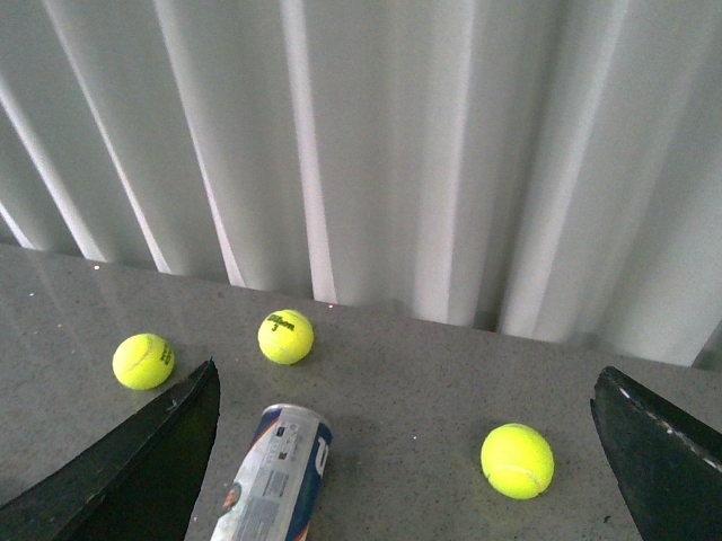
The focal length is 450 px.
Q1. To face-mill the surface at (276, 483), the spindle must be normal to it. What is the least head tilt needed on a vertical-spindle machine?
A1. 13°

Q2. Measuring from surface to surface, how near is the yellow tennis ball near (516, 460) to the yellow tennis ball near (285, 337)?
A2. 9 inches

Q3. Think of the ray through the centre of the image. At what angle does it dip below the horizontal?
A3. 38°

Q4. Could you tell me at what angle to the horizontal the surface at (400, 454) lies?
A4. 0°

